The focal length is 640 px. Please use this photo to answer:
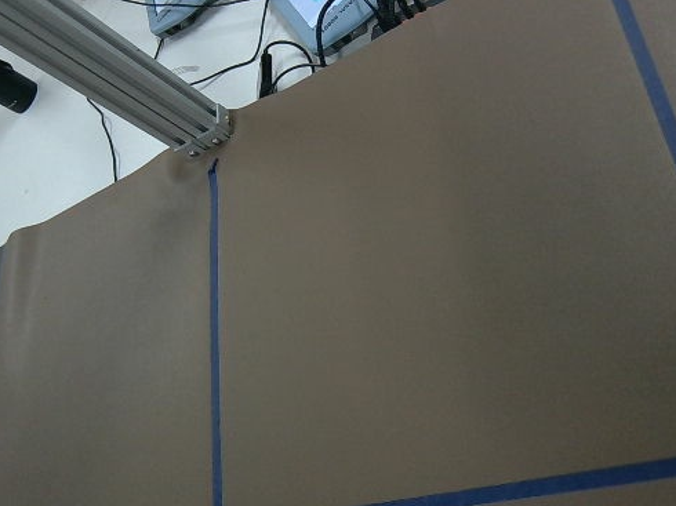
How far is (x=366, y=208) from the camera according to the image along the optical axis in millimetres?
528

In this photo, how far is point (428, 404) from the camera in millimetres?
442

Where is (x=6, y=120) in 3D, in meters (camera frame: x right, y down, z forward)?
(-0.660, -0.264, 1.253)

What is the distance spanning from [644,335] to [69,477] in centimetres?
54.1

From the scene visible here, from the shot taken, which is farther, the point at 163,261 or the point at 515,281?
the point at 163,261

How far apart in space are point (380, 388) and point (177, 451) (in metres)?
0.209

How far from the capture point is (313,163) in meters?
0.579

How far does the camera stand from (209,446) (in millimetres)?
542

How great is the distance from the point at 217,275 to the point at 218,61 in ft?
1.394

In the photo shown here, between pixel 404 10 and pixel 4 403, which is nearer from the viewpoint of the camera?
pixel 404 10

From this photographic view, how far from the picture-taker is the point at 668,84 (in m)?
0.418

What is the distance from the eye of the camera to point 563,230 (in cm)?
42.7

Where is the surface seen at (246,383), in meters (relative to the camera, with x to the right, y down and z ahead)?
(-0.077, 0.111, 0.540)

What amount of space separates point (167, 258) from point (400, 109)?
0.285 meters

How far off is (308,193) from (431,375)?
20.6 centimetres

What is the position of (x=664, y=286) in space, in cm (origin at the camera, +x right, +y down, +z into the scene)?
(19.3, 2.0, 38.1)

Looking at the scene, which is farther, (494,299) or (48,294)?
(48,294)

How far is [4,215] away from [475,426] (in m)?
0.995

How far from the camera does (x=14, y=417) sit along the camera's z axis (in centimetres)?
71.9

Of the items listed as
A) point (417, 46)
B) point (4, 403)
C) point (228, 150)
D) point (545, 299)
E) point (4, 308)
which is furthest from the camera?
point (4, 308)

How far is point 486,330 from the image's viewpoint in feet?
1.428

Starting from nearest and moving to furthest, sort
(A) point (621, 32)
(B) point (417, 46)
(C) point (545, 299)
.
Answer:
(C) point (545, 299), (A) point (621, 32), (B) point (417, 46)

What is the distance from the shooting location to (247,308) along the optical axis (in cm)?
56.8
